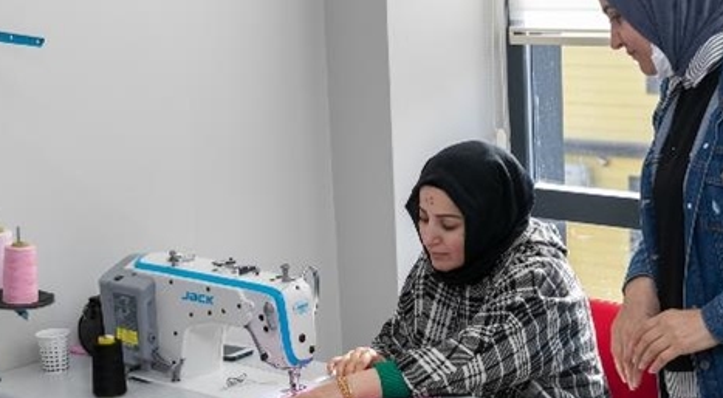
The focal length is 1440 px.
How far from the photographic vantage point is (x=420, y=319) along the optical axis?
269 centimetres

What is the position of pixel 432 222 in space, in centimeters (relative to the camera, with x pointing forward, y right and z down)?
(262, 13, 4)

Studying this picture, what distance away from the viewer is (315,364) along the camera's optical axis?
9.05 feet

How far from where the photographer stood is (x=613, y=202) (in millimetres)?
3408

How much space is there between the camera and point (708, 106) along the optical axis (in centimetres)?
206

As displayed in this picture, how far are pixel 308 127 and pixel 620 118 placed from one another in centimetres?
75

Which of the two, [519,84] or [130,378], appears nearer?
[130,378]

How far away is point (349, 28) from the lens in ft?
11.4

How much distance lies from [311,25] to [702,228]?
162 cm

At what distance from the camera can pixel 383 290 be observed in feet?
11.6

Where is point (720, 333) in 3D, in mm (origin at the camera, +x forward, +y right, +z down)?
(1994, 499, 187)

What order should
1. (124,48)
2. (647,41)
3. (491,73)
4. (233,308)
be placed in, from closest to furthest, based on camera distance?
(647,41), (233,308), (124,48), (491,73)

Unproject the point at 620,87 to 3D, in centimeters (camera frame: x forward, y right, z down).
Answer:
(342, 62, -27)

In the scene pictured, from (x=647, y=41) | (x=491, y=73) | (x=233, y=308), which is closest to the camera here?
(x=647, y=41)

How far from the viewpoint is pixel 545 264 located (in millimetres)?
2538

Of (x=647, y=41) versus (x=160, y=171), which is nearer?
(x=647, y=41)

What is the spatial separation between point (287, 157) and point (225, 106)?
0.24 metres

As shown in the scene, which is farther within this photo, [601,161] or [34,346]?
[601,161]

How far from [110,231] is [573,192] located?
3.71ft

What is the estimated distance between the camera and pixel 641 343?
2060 mm

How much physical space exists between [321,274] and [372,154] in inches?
13.4

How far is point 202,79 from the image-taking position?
3.24 m

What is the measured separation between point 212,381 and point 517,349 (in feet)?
1.98
